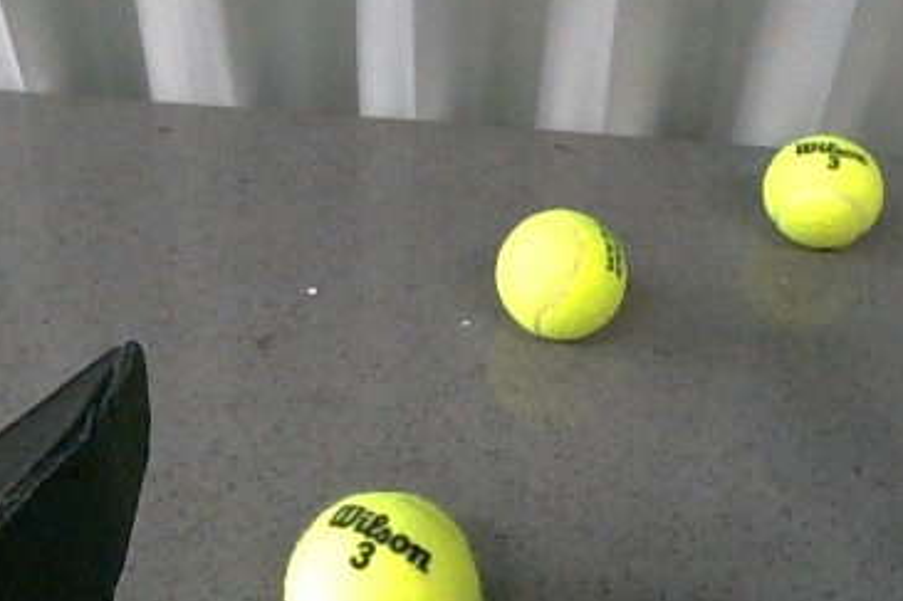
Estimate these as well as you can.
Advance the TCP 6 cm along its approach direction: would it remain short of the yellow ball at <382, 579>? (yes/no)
Yes
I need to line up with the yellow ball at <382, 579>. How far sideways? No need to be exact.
0.03 m to the left
